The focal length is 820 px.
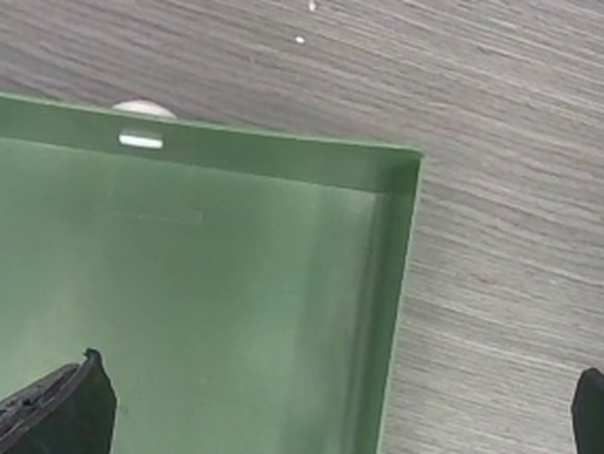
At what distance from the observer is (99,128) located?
27.3cm

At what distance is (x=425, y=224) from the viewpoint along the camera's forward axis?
31.7cm

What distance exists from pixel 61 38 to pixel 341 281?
0.460 ft

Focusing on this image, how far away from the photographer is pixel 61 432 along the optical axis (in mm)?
125

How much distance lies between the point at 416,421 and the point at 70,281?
0.458 feet

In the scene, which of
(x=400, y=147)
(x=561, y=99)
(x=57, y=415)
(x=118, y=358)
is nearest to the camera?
(x=57, y=415)

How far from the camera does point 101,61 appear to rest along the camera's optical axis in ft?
1.06

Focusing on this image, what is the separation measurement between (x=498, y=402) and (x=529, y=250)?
2.39 inches

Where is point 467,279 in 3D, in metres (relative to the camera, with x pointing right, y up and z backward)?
(0.064, -0.020, -0.314)

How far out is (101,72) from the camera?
323 millimetres

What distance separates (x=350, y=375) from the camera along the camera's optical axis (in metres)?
0.31

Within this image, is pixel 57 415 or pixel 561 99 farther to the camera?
pixel 561 99

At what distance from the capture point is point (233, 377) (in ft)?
1.00

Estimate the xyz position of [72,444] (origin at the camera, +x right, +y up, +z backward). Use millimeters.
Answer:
(-36, -34, -129)

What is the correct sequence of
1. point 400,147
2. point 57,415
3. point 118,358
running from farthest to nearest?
point 118,358 > point 400,147 > point 57,415

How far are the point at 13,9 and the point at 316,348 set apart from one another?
17.2 cm

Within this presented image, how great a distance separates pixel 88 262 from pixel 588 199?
7.64 inches

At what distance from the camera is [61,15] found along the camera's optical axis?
32.5 cm

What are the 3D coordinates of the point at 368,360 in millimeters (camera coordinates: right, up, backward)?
(25, -51, -306)

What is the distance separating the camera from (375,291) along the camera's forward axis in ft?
1.02

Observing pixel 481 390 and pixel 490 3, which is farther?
pixel 490 3

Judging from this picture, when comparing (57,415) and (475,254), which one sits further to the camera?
(475,254)

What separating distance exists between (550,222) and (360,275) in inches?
3.09
